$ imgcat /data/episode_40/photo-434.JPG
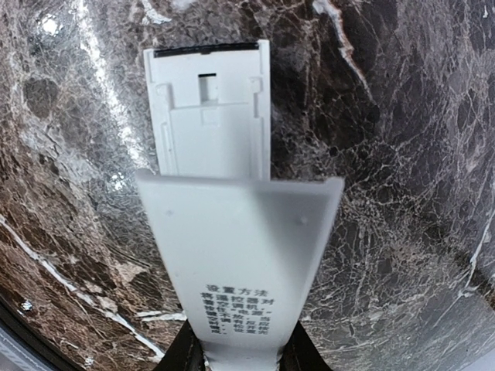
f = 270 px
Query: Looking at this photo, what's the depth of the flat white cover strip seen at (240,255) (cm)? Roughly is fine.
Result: roughly 5 cm
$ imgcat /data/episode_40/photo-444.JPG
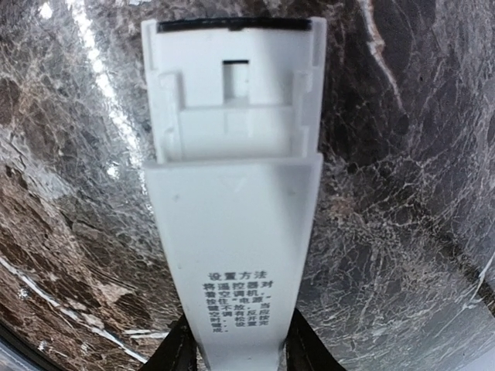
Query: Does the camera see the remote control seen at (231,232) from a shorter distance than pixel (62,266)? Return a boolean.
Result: true
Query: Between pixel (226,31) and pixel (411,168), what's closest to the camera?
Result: pixel (226,31)
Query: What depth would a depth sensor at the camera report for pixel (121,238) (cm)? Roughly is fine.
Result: roughly 8 cm
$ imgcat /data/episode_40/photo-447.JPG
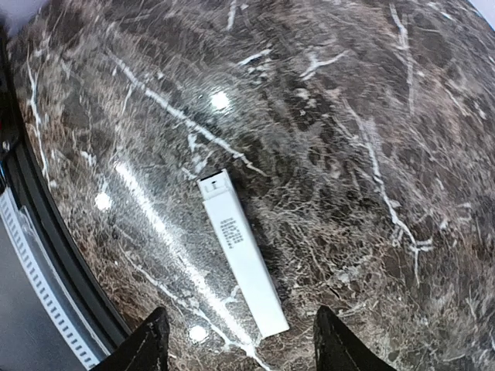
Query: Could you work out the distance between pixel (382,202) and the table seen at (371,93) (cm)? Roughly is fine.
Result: roughly 12 cm
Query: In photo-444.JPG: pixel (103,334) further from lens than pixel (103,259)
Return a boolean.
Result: true
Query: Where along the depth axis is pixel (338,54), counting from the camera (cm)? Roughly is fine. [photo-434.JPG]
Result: roughly 8 cm
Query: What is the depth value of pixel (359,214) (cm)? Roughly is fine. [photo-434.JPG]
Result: roughly 10 cm
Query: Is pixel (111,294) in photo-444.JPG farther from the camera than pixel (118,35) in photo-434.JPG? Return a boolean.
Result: true
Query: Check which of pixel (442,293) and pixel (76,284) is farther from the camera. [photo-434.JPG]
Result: pixel (442,293)
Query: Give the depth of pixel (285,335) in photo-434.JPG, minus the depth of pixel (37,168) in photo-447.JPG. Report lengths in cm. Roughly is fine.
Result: -24 cm
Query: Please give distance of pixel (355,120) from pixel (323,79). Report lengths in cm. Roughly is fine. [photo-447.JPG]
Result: roughly 6 cm
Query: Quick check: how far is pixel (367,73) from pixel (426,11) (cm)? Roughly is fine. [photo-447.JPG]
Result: roughly 17 cm
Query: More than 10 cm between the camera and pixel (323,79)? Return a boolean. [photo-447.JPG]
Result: true
